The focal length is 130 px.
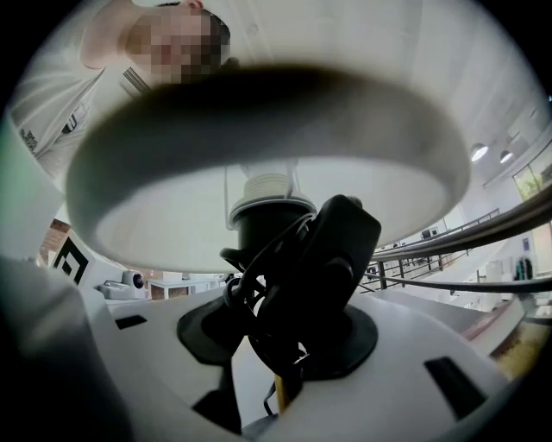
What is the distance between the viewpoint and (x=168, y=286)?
6.215 feet

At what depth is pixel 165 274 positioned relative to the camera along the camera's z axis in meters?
2.036
